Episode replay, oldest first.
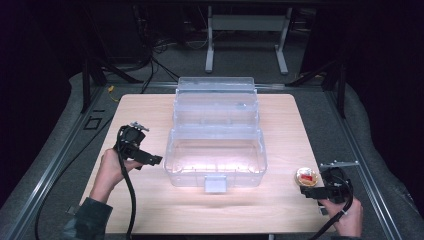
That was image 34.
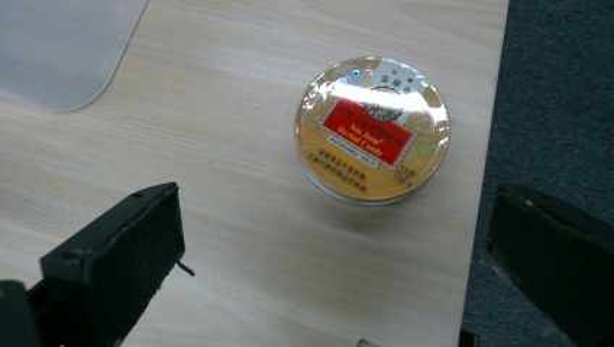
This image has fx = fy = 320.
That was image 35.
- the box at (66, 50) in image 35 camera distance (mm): 194
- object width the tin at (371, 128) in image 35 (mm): 69
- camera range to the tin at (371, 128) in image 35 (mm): 141
